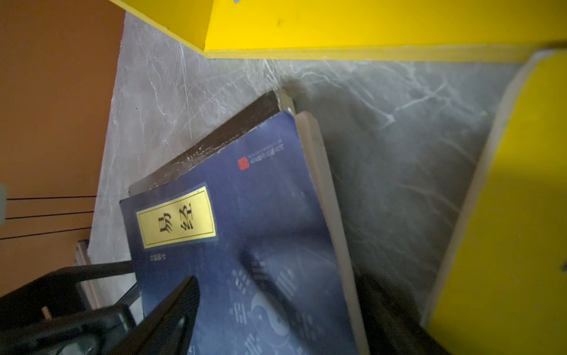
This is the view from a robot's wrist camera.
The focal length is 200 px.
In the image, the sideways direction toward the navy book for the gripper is left.
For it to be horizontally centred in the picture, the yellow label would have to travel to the right.
